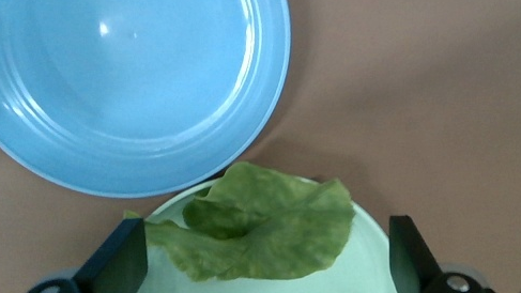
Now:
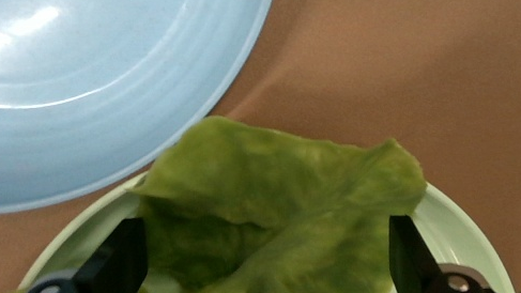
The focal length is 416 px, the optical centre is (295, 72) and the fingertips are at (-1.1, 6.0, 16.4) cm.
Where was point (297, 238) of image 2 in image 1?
[280, 224]
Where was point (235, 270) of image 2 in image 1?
[244, 235]
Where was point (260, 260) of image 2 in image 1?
[258, 233]
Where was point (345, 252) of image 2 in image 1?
[307, 238]
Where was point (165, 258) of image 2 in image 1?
[205, 226]
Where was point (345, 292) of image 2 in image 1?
[304, 261]
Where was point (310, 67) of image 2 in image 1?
[297, 130]
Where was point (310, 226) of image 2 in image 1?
[288, 218]
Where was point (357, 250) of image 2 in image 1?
[315, 238]
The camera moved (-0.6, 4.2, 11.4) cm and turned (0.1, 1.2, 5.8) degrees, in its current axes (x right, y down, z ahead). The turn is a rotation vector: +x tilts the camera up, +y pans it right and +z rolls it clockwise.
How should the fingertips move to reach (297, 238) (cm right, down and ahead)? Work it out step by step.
In image 1: (280, 224)
Lens distortion: small, but the point shifts too little to triangulate reliably
Estimated depth ≈ 15.2 cm
Right of the camera = (x - centre x) · depth / focal length = (297 - 295) · 15.2 / 416 = 0.1 cm
Down from the camera = (y - centre y) · depth / focal length = (238 - 72) · 15.2 / 416 = 6.1 cm
Offset = (right, down, depth) - fingertips = (0.1, 6.1, 15.2) - (-1.1, 6.0, 16.4) = (1.2, 0.1, -1.2) cm
Would the fingertips close on that exact spot? yes
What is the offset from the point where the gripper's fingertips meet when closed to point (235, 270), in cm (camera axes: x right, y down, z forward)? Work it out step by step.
In image 1: (244, 235)
Lens distortion: too large to triangulate
Estimated depth ≈ 15.7 cm
Right of the camera = (x - centre x) · depth / focal length = (235 - 295) · 15.7 / 416 = -2.3 cm
Down from the camera = (y - centre y) · depth / focal length = (270 - 72) · 15.7 / 416 = 7.5 cm
Offset = (right, down, depth) - fingertips = (-2.3, 7.5, 15.7) - (-1.1, 6.0, 16.4) = (-1.2, 1.5, -0.7) cm
Would the fingertips close on that exact spot? maybe
